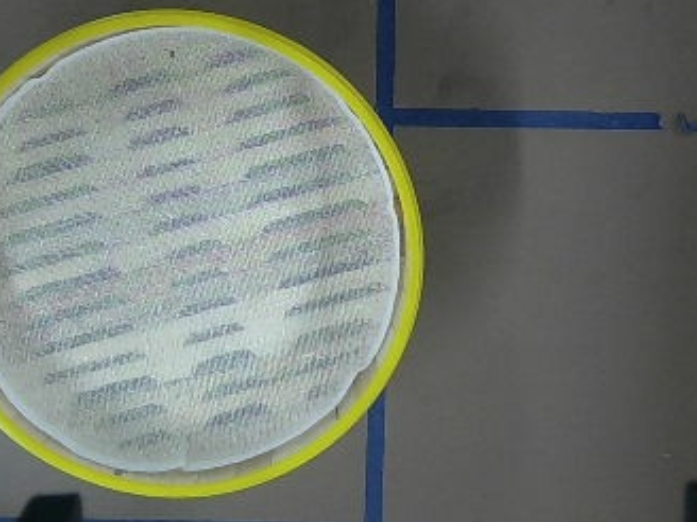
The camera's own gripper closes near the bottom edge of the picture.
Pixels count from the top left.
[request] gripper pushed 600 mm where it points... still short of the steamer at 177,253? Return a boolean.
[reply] false
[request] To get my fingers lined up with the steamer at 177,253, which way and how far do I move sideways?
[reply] Maybe 74 mm to the left.
